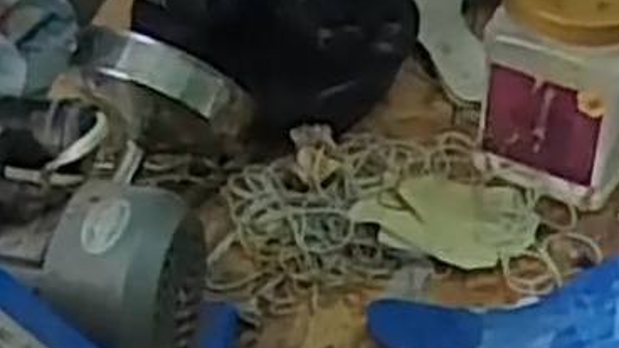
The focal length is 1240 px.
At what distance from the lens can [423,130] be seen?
1083mm

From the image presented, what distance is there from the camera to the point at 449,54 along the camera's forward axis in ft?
3.709

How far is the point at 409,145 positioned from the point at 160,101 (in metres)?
0.233

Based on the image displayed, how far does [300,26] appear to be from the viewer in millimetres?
1054

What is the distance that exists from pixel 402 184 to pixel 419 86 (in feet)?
0.498

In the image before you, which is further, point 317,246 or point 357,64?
point 357,64

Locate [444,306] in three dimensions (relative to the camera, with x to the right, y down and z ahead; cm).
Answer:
(10.0, 9.8, 90.8)

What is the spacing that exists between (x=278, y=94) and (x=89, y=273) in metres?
0.349

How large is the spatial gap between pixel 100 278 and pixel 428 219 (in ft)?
1.082

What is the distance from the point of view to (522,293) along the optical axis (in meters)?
0.923

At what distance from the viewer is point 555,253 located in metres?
0.956

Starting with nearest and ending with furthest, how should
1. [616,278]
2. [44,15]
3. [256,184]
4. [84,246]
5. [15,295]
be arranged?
[15,295] → [84,246] → [616,278] → [256,184] → [44,15]

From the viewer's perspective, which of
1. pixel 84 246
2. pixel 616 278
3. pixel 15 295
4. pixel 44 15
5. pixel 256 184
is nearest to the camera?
pixel 15 295

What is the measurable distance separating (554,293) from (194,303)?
28.0 cm

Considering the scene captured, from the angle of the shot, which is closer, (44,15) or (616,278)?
(616,278)

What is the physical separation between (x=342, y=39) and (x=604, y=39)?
256 mm

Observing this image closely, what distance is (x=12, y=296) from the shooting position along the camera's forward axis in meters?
0.654

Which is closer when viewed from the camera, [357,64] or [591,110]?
[591,110]

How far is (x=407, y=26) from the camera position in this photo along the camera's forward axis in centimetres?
112.5

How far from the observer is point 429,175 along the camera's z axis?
1.020 m

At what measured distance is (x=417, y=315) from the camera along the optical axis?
0.898m

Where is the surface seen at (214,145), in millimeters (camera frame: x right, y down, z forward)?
(-76, -23, 991)

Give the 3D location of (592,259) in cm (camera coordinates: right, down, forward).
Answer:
(22.1, 6.7, 95.6)
